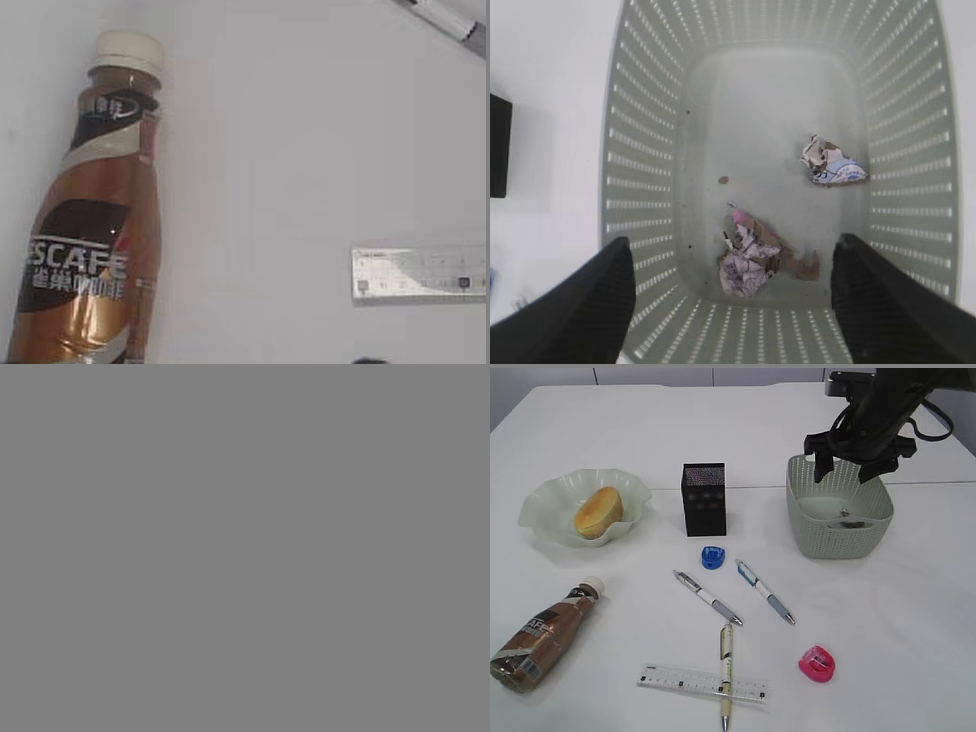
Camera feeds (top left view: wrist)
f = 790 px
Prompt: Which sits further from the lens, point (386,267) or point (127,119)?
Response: Point (386,267)

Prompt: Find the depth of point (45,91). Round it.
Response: 15 inches

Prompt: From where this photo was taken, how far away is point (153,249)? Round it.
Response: 13 inches

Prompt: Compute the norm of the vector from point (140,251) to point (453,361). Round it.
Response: 7 inches

